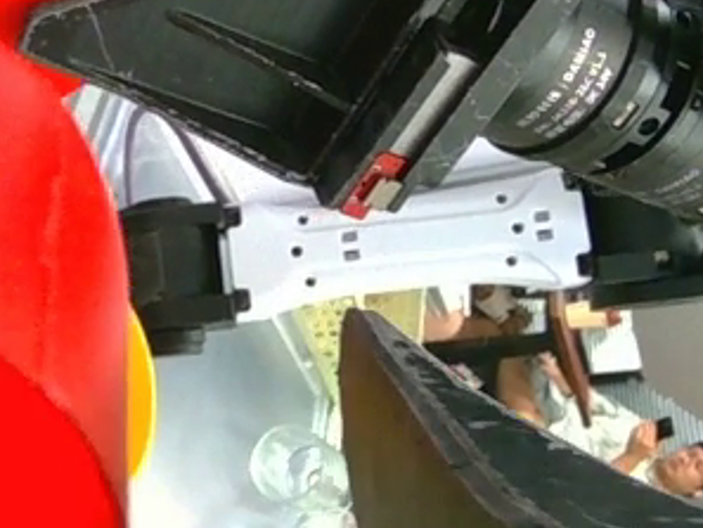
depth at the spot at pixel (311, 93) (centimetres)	25.5
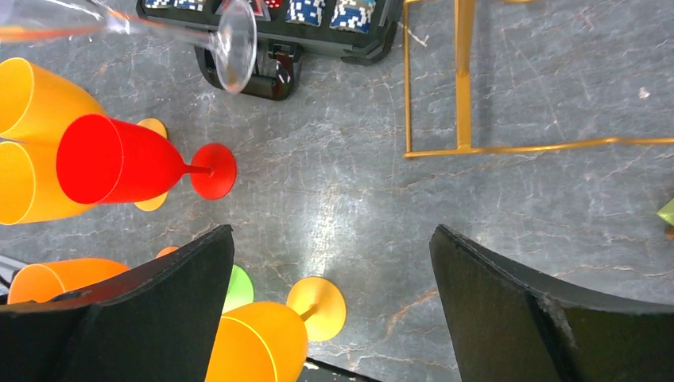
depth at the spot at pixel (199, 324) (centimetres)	11.0
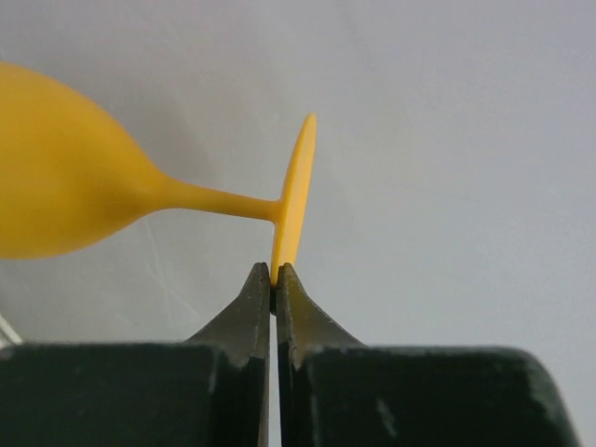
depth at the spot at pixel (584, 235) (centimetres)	23.0
